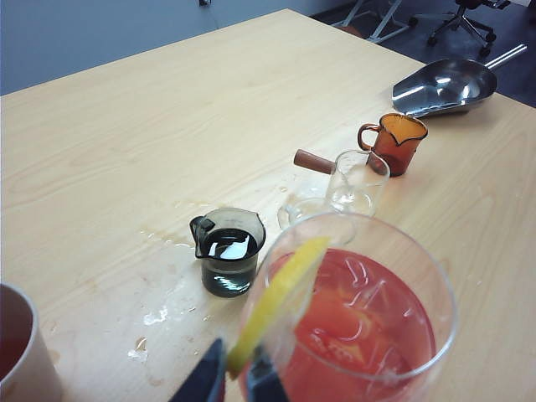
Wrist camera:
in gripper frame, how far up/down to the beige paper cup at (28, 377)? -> It's 10.9 cm down.
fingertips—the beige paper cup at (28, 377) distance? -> Something like 18.3 cm.
